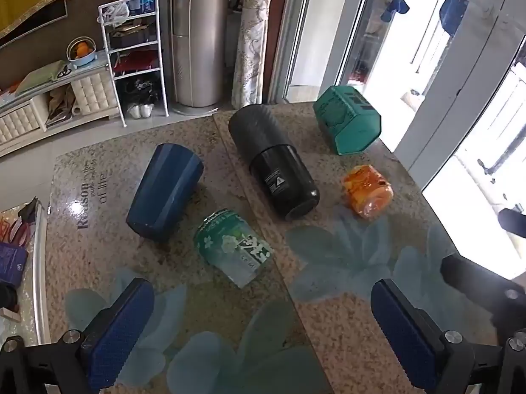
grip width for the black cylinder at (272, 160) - 0.069 m.
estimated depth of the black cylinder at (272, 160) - 0.340 m.
